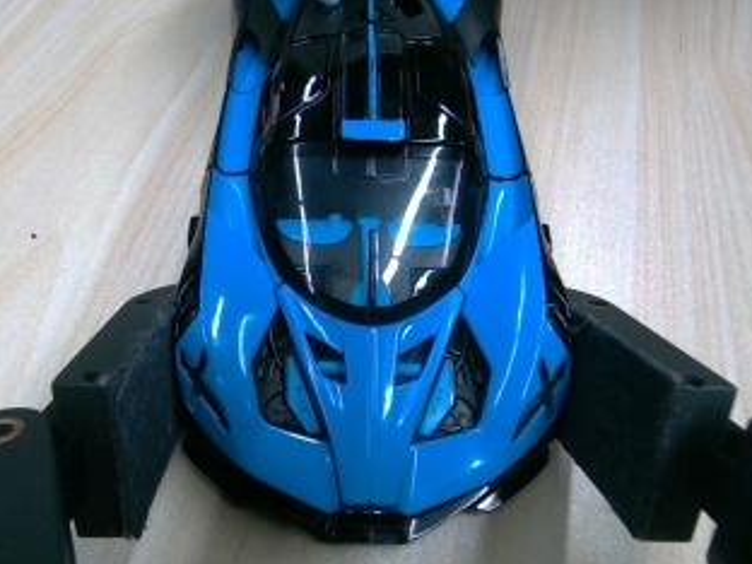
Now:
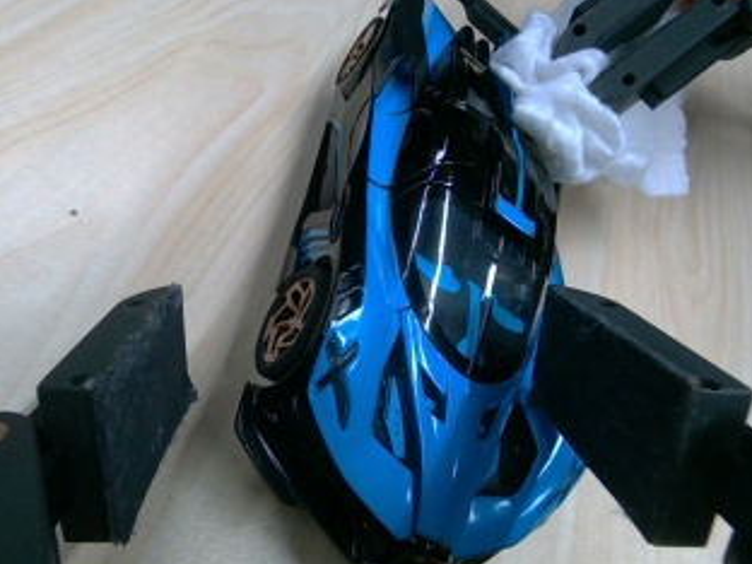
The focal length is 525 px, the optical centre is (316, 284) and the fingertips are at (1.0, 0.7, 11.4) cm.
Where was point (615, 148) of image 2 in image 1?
out of view
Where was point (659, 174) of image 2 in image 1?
out of view
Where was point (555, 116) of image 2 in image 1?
out of view
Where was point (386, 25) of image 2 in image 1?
out of view
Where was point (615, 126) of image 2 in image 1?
out of view
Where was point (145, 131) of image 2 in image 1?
[90, 135]
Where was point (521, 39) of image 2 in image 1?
out of view
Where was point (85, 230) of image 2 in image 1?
[47, 249]
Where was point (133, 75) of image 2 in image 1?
[73, 84]
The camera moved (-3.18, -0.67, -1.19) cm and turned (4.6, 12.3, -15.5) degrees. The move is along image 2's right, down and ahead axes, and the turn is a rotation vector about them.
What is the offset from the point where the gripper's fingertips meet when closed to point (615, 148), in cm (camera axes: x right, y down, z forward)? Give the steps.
In image 1: out of view, so can't triangulate
Depth ≈ 12.7 cm
Right of the camera = (x - centre x) * depth / focal length = (615 - 316) * 12.7 / 525 = 7.2 cm
Down from the camera = (y - centre y) * depth / focal length = (148 - 284) * 12.7 / 525 = -3.3 cm
From the fingertips = (right, down, depth) - fingertips = (7.2, -3.3, 12.7) - (1.0, 0.7, 11.4) = (6.2, -4.0, 1.3) cm
Between the fingers? no
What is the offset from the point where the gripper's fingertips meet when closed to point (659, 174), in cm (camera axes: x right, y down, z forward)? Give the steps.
In image 1: out of view, so can't triangulate
Depth ≈ 14.5 cm
Right of the camera = (x - centre x) * depth / focal length = (659 - 316) * 14.5 / 525 = 9.5 cm
Down from the camera = (y - centre y) * depth / focal length = (174 - 284) * 14.5 / 525 = -3.0 cm
From the fingertips = (right, down, depth) - fingertips = (9.5, -3.0, 14.5) - (1.0, 0.7, 11.4) = (8.5, -3.7, 3.1) cm
Between the fingers? no
